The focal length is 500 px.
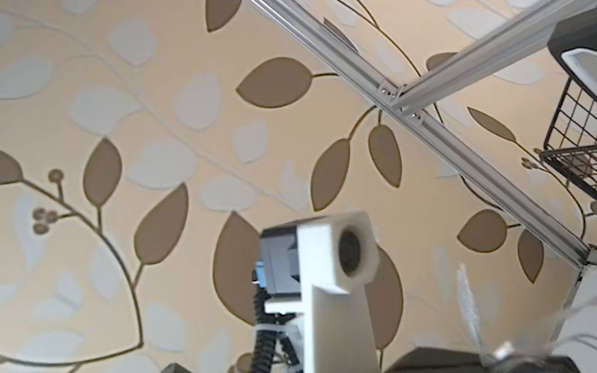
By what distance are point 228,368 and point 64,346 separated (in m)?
0.208

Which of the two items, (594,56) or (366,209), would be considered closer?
(594,56)

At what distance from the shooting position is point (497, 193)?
0.797 meters

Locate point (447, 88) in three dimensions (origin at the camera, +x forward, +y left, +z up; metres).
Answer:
(0.633, -0.199, 0.122)

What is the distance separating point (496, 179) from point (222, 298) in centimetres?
46.3

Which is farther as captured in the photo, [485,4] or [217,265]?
[217,265]

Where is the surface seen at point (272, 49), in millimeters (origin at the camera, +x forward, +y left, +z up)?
(773, 33, 197)

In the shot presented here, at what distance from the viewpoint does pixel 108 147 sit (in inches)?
28.89

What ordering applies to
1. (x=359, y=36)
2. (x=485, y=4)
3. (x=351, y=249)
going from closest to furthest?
1. (x=351, y=249)
2. (x=485, y=4)
3. (x=359, y=36)

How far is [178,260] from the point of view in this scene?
2.422ft

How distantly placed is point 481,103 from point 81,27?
21.97 inches

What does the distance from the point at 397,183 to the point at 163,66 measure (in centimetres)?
38.5

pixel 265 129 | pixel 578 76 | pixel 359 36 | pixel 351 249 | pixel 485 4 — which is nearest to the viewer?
pixel 351 249

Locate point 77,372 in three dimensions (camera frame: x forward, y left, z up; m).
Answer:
(0.713, 0.275, -0.221)

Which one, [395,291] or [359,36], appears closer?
[359,36]

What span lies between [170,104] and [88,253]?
0.214 m

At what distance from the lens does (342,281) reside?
0.754 ft

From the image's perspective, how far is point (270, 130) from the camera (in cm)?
76.6

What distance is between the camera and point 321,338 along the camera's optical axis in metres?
0.229

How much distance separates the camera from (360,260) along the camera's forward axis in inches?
9.62

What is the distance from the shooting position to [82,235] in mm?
723

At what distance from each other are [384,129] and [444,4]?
0.945 ft

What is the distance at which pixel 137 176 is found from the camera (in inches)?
28.98
